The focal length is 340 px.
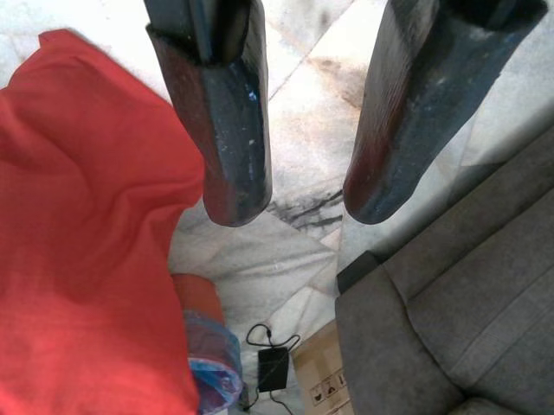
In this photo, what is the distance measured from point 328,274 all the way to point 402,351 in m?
0.308

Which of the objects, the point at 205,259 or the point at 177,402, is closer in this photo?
the point at 177,402

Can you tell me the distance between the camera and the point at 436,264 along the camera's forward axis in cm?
74.1

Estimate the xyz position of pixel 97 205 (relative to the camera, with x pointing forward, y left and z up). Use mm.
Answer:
(450, 241, 9)

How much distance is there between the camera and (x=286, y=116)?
2.202 feet

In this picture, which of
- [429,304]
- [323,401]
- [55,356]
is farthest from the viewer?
[323,401]

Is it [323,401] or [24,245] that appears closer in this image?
[24,245]

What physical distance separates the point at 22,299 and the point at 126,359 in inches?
4.27

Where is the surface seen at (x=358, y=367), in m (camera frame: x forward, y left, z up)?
(0.760, -0.179, -0.350)

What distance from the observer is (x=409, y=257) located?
2.623 ft

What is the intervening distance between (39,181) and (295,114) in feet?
1.470

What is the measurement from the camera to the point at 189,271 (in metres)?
0.870

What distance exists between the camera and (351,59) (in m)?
0.626

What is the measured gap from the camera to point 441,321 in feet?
2.127

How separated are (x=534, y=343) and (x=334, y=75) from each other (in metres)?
0.574

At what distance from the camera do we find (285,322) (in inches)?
42.00

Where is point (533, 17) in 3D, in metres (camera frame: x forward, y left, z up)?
(0.047, -0.035, 0.027)

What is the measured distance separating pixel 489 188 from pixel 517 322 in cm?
30.0

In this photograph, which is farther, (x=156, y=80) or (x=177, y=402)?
(x=156, y=80)

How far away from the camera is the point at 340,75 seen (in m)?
0.641

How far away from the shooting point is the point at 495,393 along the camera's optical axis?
0.596 m

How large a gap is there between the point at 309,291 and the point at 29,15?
858 mm

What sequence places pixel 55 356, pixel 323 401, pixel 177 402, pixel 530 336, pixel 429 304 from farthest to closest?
pixel 323 401
pixel 429 304
pixel 530 336
pixel 177 402
pixel 55 356
